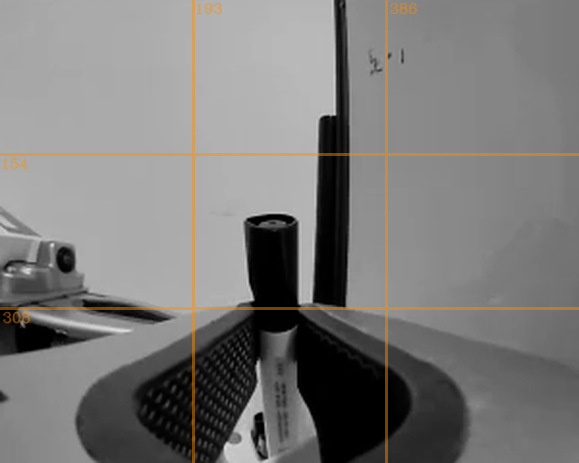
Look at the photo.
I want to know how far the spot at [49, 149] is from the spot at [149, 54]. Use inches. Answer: 26.2
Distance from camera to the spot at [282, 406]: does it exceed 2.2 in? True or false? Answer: True
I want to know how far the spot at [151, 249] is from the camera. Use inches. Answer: 51.0
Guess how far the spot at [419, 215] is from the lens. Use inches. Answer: 6.5
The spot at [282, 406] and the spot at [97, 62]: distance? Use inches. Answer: 61.4
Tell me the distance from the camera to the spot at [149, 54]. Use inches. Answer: 44.5
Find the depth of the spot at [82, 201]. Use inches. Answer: 45.6
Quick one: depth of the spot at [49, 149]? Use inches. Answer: 41.9
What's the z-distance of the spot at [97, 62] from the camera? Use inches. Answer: 41.7
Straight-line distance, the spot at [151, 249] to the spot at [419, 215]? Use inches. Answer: 52.8
